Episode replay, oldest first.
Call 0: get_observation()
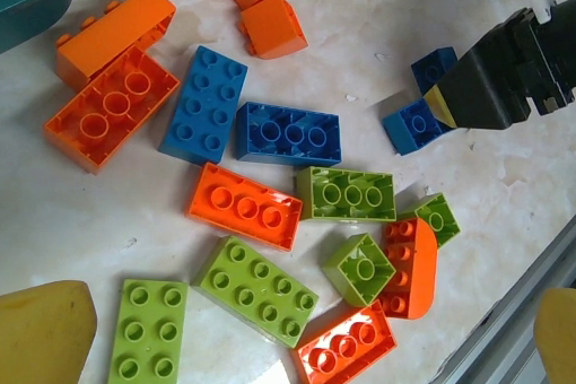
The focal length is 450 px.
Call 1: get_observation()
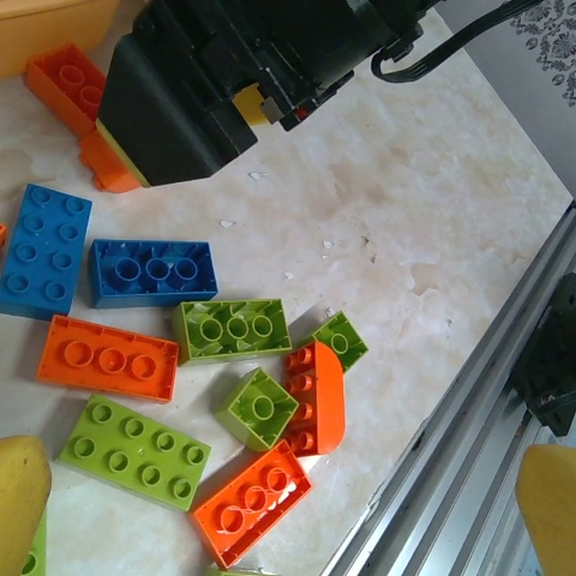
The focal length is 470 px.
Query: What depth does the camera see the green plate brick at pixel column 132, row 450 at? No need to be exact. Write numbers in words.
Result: Twenty-one centimetres
